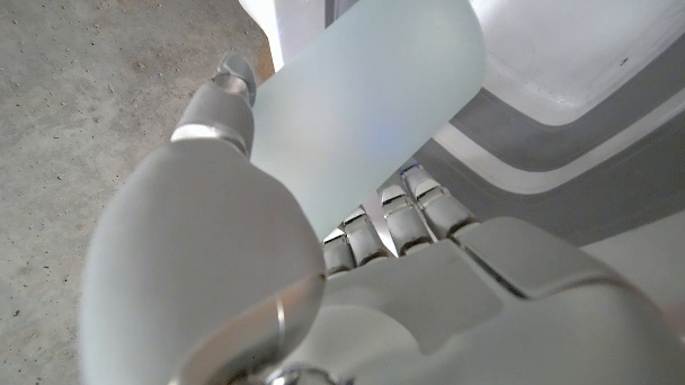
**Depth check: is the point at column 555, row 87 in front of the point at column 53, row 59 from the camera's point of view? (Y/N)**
Y

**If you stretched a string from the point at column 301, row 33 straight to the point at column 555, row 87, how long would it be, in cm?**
22.7

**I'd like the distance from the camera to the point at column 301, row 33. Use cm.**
17.9

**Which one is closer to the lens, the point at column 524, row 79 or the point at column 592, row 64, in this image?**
point at column 592, row 64

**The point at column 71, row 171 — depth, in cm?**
56.7

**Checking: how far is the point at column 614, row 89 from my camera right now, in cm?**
19.2

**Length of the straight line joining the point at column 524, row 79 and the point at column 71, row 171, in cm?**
85.7

